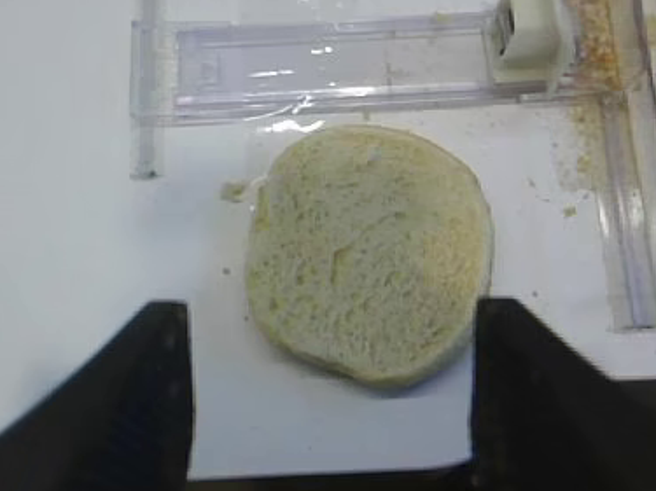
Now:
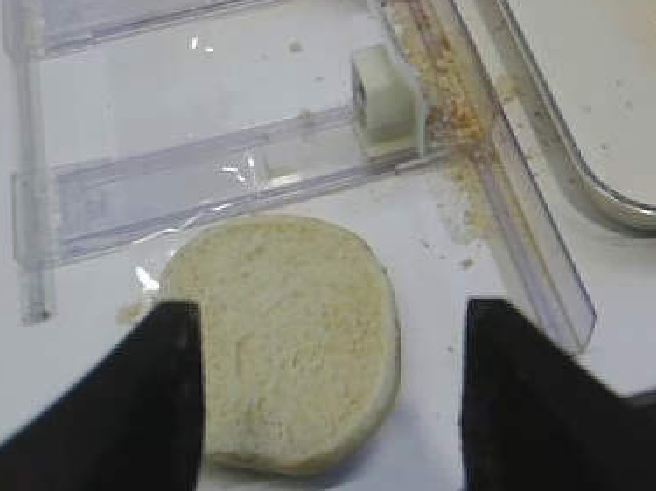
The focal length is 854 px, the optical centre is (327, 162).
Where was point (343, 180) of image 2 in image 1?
[463, 98]
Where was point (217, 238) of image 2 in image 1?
[331, 141]
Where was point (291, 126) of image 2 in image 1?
[420, 26]
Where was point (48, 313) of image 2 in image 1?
[155, 173]
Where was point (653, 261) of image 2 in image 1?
out of view
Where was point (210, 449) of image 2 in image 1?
[296, 349]
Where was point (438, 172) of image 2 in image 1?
[561, 108]
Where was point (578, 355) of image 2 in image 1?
out of view
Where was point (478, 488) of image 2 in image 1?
on the gripper
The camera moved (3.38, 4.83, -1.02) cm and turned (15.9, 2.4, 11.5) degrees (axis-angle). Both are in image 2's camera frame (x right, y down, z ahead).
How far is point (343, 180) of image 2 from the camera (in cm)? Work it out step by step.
Match in image 1: (463, 98)
Lens distortion: small
With the camera's turn undone = (463, 98) rotated by (-15.9, -2.4, -11.5) degrees = (437, 313)
Disparity in y = 313 − 180 = 133 px
Pixels from centre = 313 − 162 = 151 px
Depth = (focal length × move down − pixels from centre × move ahead) / disparity = (854 × 4.83 − 151 × (-1.02)) / 133 = (4124.82 − (-154.02)) / 133 = 4278.84 / 133 = 32.2 cm
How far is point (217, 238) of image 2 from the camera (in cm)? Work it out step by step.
Match in image 1: (331, 141)
Lens distortion: small
With the camera's turn undone = (331, 141) rotated by (-15.9, -2.4, -11.5) degrees = (315, 384)
Disparity in y = 384 − 238 = 146 px
Pixels from centre = 384 − 162 = 222 px
Depth = (focal length × move down − pixels from centre × move ahead) / disparity = (854 × 4.83 − 222 × (-1.02)) / 146 = (4124.82 − (-226.44)) / 146 = 4351.26 / 146 = 29.8 cm
